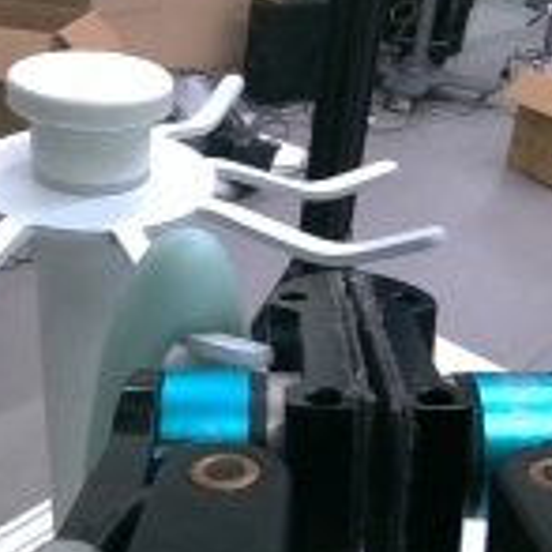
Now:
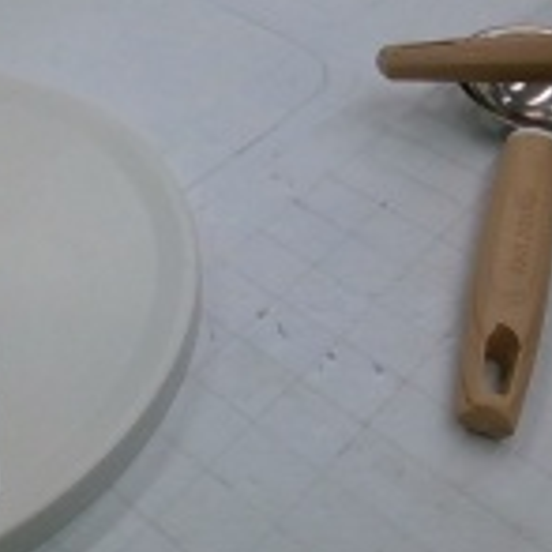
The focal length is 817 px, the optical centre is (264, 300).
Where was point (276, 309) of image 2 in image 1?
out of view
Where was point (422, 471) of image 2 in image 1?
out of view
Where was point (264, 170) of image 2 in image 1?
out of view
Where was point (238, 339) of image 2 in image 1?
out of view
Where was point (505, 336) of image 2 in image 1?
out of view
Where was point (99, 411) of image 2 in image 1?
out of view
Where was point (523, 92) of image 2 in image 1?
out of view
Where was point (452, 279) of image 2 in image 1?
out of view
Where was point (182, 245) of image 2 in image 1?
out of view
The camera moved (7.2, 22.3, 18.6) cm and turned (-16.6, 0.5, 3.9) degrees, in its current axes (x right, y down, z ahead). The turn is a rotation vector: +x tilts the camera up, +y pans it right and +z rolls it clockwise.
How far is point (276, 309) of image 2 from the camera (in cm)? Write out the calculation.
Match in image 1: out of view, so can't triangulate
Depth by eye ≈ 24.8 cm
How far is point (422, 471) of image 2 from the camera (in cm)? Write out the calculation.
Match in image 1: out of view, so can't triangulate
Depth by eye ≈ 21.3 cm
